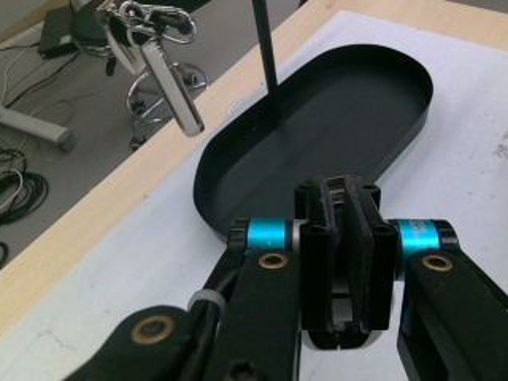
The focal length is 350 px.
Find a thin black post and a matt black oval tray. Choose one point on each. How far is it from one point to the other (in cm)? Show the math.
Thin black post: at (265, 54), depth ~ 32.8 cm
Matt black oval tray: at (226, 191), depth ~ 35.4 cm
Difference across the image ~ 13.7 cm
Depth difference = 35.4 - 32.8 = 2.6 cm
Total distance = sqrt(difference across the image**2 + depth difference**2) = sqrt(13.7**2 + 2.6**2) = 13.9 cm
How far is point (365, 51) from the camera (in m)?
0.425
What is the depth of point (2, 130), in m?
1.439
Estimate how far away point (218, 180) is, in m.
0.361
